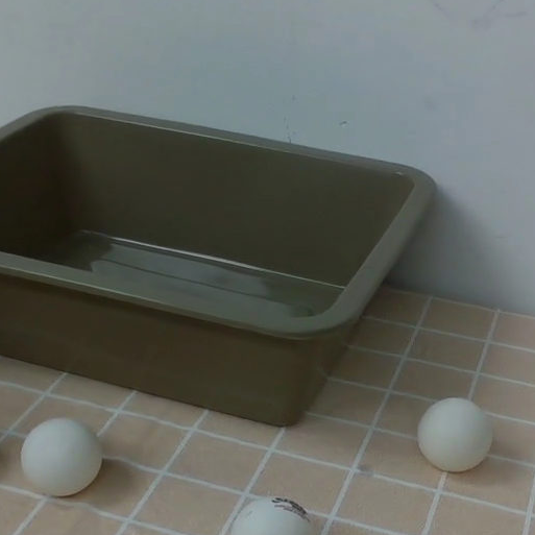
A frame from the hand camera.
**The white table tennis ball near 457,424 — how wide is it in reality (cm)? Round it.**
Roughly 4 centimetres.

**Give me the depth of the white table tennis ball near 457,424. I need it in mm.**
Roughly 503 millimetres.

